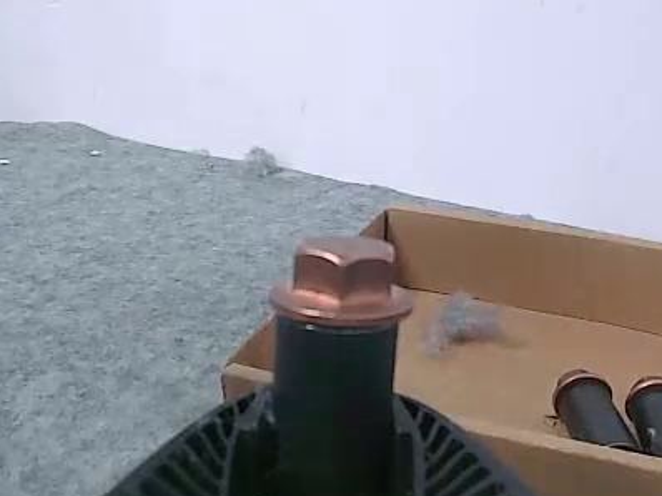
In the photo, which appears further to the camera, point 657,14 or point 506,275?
point 657,14

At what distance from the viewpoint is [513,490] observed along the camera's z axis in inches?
3.64

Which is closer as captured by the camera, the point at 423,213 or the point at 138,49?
the point at 423,213

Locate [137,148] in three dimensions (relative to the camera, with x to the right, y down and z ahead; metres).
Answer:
(-0.161, -0.083, 0.639)

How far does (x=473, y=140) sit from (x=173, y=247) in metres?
0.198

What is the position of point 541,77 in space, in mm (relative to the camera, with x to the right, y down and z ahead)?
(125, -101, 439)

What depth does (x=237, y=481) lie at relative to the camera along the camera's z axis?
10.4cm

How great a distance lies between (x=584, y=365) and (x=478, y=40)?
23.4cm

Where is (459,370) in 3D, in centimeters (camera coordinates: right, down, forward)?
(5.2, 4.9, 29.9)

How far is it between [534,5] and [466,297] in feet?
0.636

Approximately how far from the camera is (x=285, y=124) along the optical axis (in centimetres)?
56.6

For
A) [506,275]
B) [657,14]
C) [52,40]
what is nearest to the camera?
[506,275]

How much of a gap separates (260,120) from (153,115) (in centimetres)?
11.9

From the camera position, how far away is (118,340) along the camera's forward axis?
1.097ft

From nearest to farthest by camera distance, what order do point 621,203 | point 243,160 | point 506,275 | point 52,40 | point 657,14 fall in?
1. point 506,275
2. point 657,14
3. point 621,203
4. point 243,160
5. point 52,40

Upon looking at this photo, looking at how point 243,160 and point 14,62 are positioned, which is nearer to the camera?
point 243,160

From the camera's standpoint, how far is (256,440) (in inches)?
4.41

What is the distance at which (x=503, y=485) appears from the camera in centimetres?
9.4

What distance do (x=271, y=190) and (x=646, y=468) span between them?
0.378 metres

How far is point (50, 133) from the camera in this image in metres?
0.686

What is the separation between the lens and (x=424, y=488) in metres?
0.098

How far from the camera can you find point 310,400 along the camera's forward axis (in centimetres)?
11.0

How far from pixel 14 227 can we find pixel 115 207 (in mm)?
62
